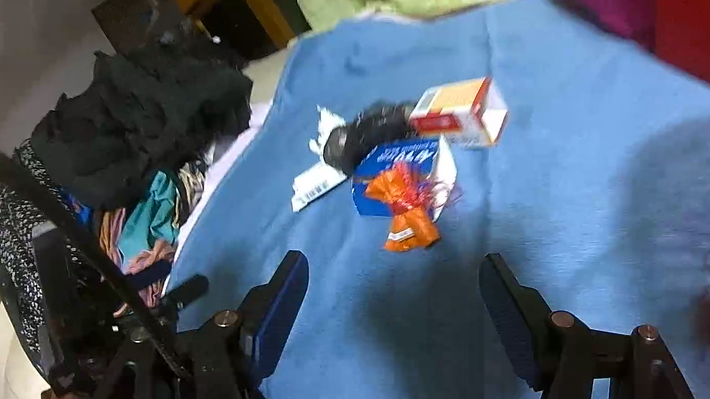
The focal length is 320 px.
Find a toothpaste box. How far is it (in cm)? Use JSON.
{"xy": [467, 111], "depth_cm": 27.6}
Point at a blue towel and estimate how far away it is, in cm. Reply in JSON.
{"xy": [612, 190], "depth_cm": 19.8}
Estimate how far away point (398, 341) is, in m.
0.199
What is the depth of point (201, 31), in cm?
102.0
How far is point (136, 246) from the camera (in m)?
0.479
